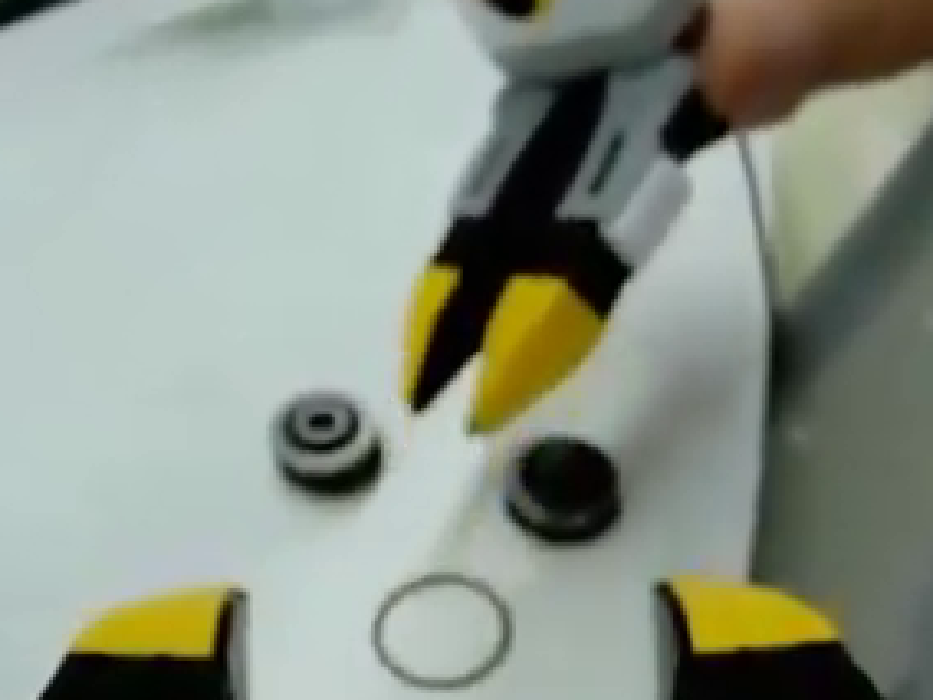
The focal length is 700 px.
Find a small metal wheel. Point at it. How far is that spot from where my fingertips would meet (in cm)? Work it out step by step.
Where the fingertips would meet: pixel (456, 591), depth: about 11.6 cm
Small metal wheel: pixel (326, 445), depth: about 24.9 cm
Ahead = object depth - fingertip depth = 24.9 - 11.6 = 13.3 cm
Right of the fingertips: about -4.4 cm
Down from the fingertips: about 0.8 cm
Distance = sqrt(ahead^2 + right^2 + down^2) = sqrt(13.3^2 + (-4.4)^2 + 0.8^2) = 14.0 cm
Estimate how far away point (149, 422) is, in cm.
28.1
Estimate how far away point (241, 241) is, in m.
0.40
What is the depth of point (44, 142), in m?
0.55
